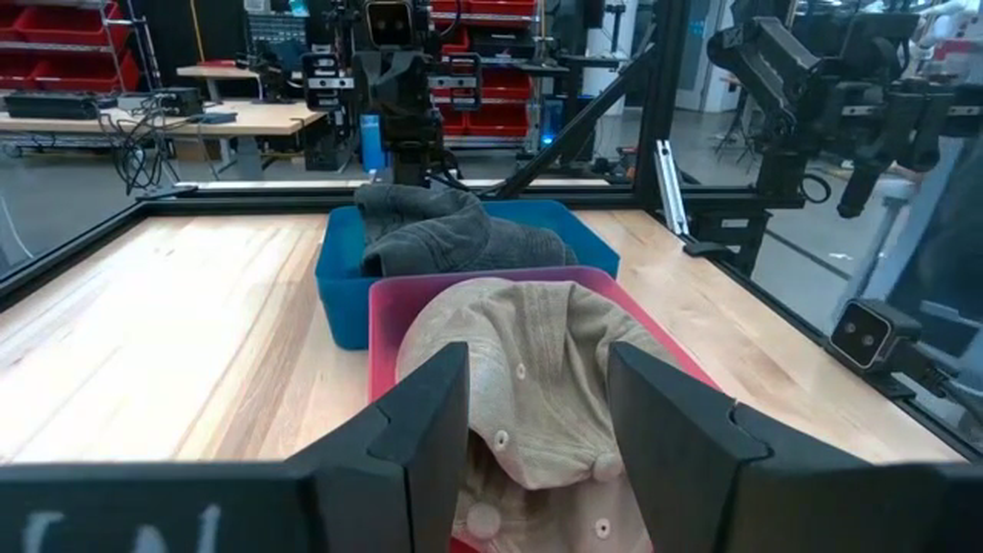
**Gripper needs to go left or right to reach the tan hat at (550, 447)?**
The tan hat at (550, 447)? right.

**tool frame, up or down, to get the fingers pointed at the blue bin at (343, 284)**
It's down in the gripper's frame.

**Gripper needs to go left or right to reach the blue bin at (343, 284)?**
The blue bin at (343, 284)? left.

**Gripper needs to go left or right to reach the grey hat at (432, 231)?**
The grey hat at (432, 231)? left.

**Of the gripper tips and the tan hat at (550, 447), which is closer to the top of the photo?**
The gripper tips are nearer the top of the photo than the tan hat at (550, 447).

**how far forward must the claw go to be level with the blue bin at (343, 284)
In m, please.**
0.26 metres or so.

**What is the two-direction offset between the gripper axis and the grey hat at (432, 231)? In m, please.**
The gripper should go 0.06 metres left and 0.05 metres down.

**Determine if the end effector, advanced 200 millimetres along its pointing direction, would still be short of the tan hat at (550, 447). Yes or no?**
No

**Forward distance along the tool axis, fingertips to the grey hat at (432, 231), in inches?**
12 inches forward.

